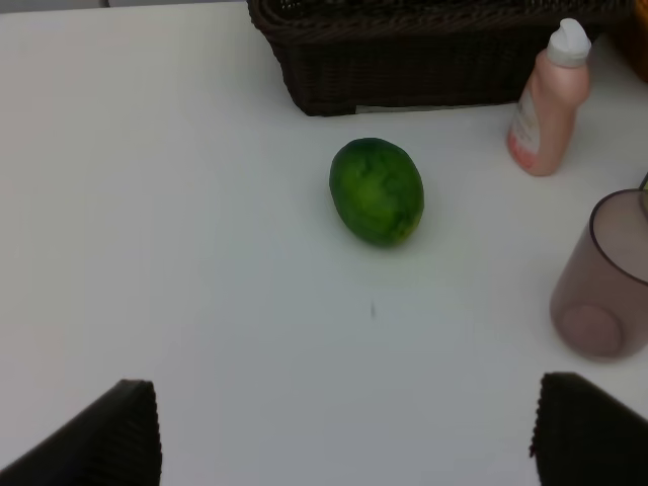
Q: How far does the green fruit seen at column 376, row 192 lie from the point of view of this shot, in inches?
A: The range from the camera to the green fruit seen at column 376, row 192 is 16.6 inches.
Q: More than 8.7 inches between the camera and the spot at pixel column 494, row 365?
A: yes
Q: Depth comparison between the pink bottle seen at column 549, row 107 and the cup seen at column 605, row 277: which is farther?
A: In this photo, of the pink bottle seen at column 549, row 107 and the cup seen at column 605, row 277, the more distant one is the pink bottle.
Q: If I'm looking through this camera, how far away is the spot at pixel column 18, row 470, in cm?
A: Relative to the camera, the spot at pixel column 18, row 470 sits at a depth of 8.7 centimeters.
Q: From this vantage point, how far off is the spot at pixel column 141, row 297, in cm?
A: The camera is separated from the spot at pixel column 141, row 297 by 42.5 centimeters.
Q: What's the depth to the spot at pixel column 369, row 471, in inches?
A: From the viewpoint of this photo, the spot at pixel column 369, row 471 is 14.0 inches away.
